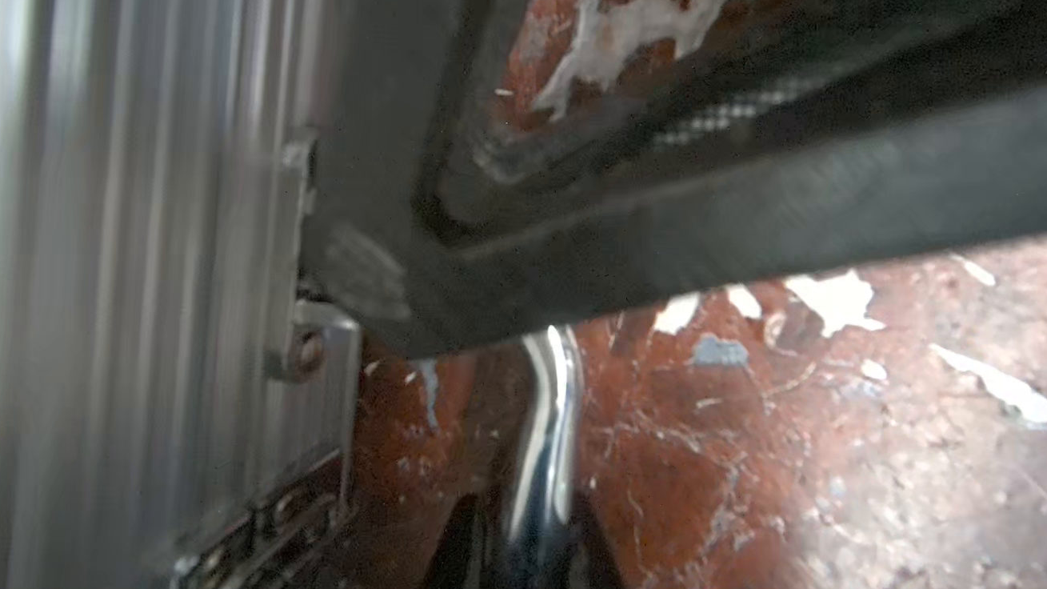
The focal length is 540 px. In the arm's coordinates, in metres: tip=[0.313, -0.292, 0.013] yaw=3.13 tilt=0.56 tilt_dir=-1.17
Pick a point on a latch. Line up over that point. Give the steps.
Latch: at (256, 541)
Going straight down, the gripper lands at: (523, 524)
Offset right in the image ≈ -0.031 m
Offset up in the image ≈ 0.008 m (measured in the arm's xy plane; from this camera angle, the point appears below the landing spot)
Image right, in the arm's axes = (cos(yaw), sin(yaw)) = (cos(3.13), sin(3.13)) = (-1.000, 0.012)
Image up, in the arm's axes = (-sin(yaw), cos(yaw)) = (-0.012, -1.000)
Move = offset right × image right + offset up × image up = -0.031 × (-1.000, 0.012) + 0.008 × (-0.012, -1.000) = (0.031, -0.008) m
New position = tip + move = (0.313, -0.292) + (0.031, -0.008) = (0.344, -0.300) m
Length of the move = √(0.031² + (-0.008)²) = 0.032 m
Already lined up (within 0.02 m)? 0.032 ≥ 0.02, so no
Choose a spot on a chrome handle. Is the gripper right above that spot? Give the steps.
Chrome handle: at (542, 449)
Going straight down, the gripper lands at: (523, 524)
Offset right in the image ≈ 0.007 m
Offset up in the image ≈ 0.017 m
Image right, in the arm's axes = (cos(yaw), sin(yaw)) = (cos(3.13), sin(3.13)) = (-1.000, 0.012)
Image up, in the arm's axes = (-sin(yaw), cos(yaw)) = (-0.012, -1.000)
Move = offset right × image right + offset up × image up = 0.007 × (-1.000, 0.012) + 0.017 × (-0.012, -1.000) = (-0.007, -0.017) m
New position = tip + move = (0.313, -0.292) + (-0.007, -0.017) = (0.306, -0.309) m
Length of the move = √((-0.007)² + (-0.017)²) = 0.018 m
Lined up (within 0.02 m)? 0.018 < 0.02, so yes
